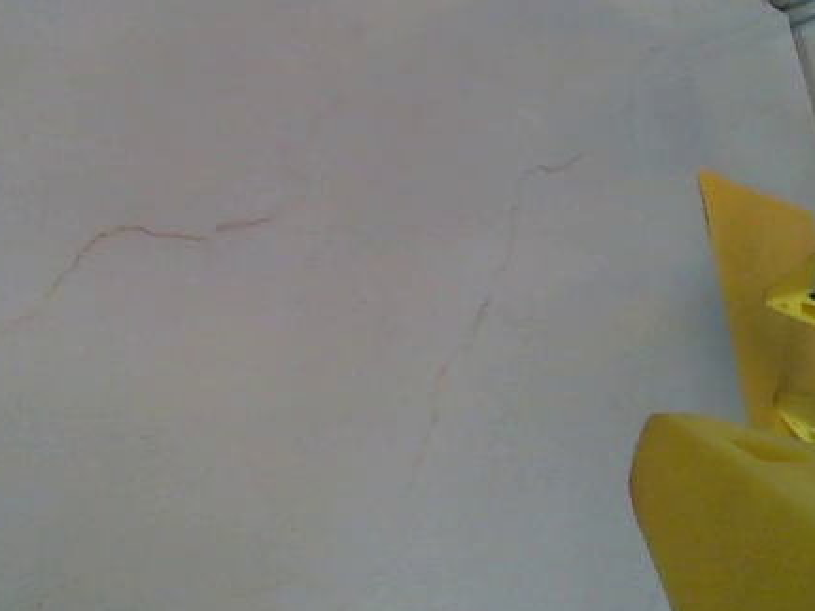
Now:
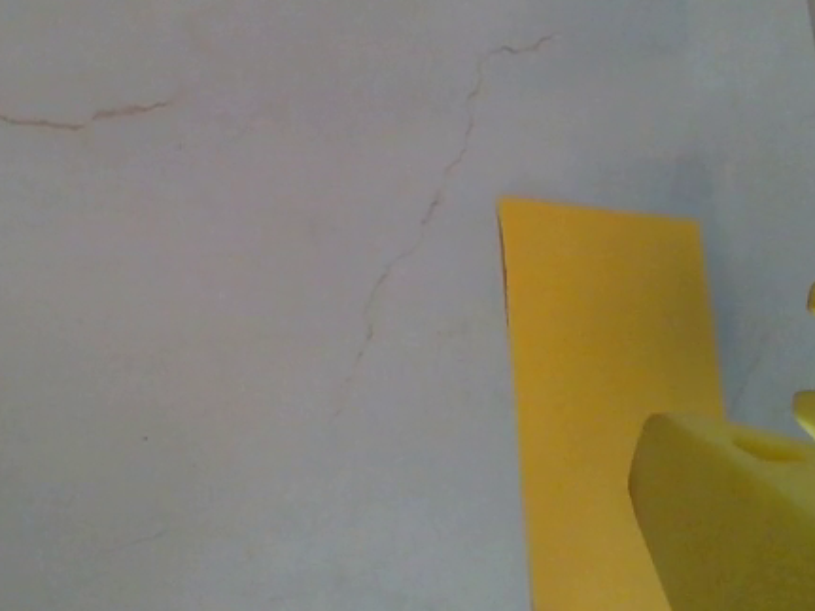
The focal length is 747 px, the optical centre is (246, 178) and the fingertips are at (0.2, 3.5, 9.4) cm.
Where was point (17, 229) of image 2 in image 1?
[158, 322]
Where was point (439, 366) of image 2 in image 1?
[495, 450]
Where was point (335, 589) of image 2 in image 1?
out of view
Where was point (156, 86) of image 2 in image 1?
[260, 205]
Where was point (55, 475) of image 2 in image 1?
[187, 530]
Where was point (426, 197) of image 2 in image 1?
[477, 299]
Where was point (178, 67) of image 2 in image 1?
[277, 189]
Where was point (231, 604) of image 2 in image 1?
out of view
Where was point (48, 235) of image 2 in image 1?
[180, 327]
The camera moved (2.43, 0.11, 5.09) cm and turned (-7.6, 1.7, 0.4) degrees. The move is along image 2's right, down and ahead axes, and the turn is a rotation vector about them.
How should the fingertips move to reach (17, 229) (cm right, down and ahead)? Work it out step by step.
Match in image 1: (158, 322)
Lens distortion: small
Corrected for the turn = (158, 322) rotated by (7.6, -1.7, -0.4) degrees = (138, 222)
Disparity in x = 138 - 17 = 121 px
Pixels from centre = 138 - 246 = -108 px
Depth = (focal length * move right - pixels from centre * move ahead) / disparity = (747 * 2.43 - (-108) * 5.09) / 121 = (1815.21 - (-549.72)) / 121 = 2364.93 / 121 = 19.5 cm
Right of the camera = (x - centre x) * depth / focal length = (17 - 246) * 19.5 / 747 = -6.0 cm
Down from the camera = (y - centre y) * depth / focal length = (229 - 178) * 19.5 / 747 = 1.3 cm
Offset = (right, down, depth) - fingertips = (-6.0, 1.3, 19.5) - (0.2, 3.5, 9.4) = (-6.2, -2.2, 10.1) cm
Between the fingers? no
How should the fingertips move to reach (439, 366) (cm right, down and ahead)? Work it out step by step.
Match in image 1: (495, 450)
Lens distortion: small
Corrected for the turn = (495, 450) rotated by (7.6, -1.7, -0.4) degrees = (463, 339)
Disparity in y = 339 - 366 = -27 px
Pixels from centre = 339 - 178 = 161 px
Depth = (focal length * move down - pixels from centre * move ahead) / disparity = (747 * 0.11 - 161 * 5.09) / (-27) = (82.17 - 819.49) / (-27) = -737.32 / (-27) = 27.3 cm
Right of the camera = (x - centre x) * depth / focal length = (439 - 246) * 27.3 / 747 = 7.1 cm
Down from the camera = (y - centre y) * depth / focal length = (366 - 178) * 27.3 / 747 = 6.9 cm
Offset = (right, down, depth) - fingertips = (7.1, 6.9, 27.3) - (0.2, 3.5, 9.4) = (6.9, 3.4, 17.9) cm
Between the fingers? no
